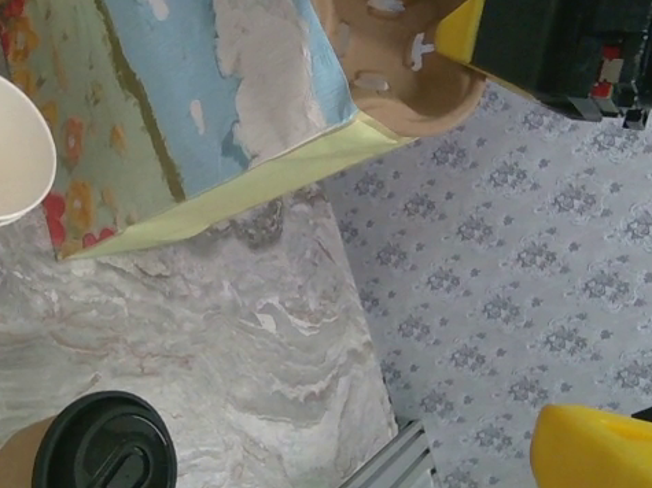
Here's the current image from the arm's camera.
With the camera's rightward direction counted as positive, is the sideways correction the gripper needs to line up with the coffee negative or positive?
Negative.
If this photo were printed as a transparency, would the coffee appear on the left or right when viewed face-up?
Left.
